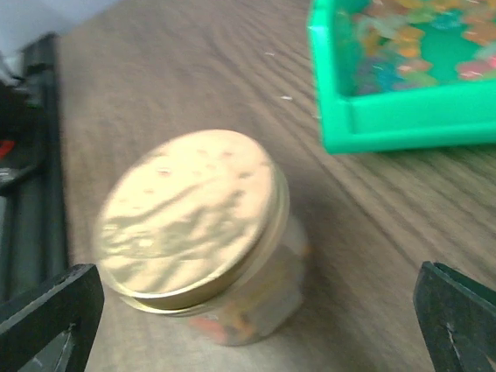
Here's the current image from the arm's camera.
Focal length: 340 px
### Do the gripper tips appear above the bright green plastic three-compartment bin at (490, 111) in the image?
No.

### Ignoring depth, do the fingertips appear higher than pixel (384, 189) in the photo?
No.

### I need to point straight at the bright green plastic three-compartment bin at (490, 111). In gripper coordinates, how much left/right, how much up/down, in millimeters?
Go 106 millimeters to the right and 27 millimeters up.

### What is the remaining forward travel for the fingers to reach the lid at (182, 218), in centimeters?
Still 4.1 centimeters.

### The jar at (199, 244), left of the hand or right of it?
Left, no doubt.

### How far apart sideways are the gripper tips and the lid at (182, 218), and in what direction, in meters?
Best guess: 0.030 meters to the left.

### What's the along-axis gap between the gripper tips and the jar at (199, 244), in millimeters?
28 millimeters more.

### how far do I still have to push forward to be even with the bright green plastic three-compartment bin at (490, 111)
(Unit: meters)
Around 0.079 meters to go.

